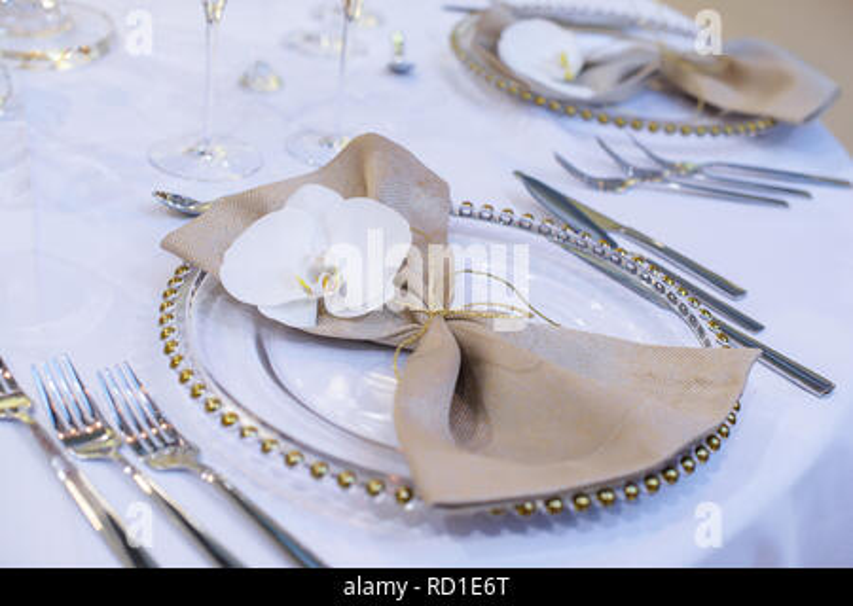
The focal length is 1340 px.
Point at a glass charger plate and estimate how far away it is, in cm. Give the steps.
Pixel: (359, 379)
Opposite edges: (194, 396), (711, 317)
Span in the image = √((711 - 194)² + (396 - 317)²) = 523 px
True span ≈ 28.2 cm
Depth = focal length × true span / span in the image = 1340 × 28.2 / 523 = 72.3 cm
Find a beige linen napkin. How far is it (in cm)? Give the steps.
Pixel: (499, 379)
Opposite edges: (220, 203), (664, 459)
Span in the image = √((664 - 220)² + (459 - 203)²) = 513 px
True span ≈ 26.7 cm
Depth = focal length × true span / span in the image = 1340 × 26.7 / 513 = 69.7 cm
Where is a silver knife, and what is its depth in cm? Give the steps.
Pixel: (628, 231)
Opposite edges: (516, 175), (745, 292)
Span in the image = √((745 - 516)² + (292 - 175)²) = 257 px
True span ≈ 17.5 cm
Depth = focal length × true span / span in the image = 1340 × 17.5 / 257 = 91.2 cm
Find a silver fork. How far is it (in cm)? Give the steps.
Pixel: (654, 184)
Opposite edges: (558, 161), (787, 205)
Span in the image = √((787 - 558)² + (205 - 161)²) = 233 px
True span ≈ 16.7 cm
Depth = focal length × true span / span in the image = 1340 × 16.7 / 233 = 96.0 cm
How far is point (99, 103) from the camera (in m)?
0.960
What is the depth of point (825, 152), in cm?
106.8
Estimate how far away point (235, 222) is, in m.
0.764
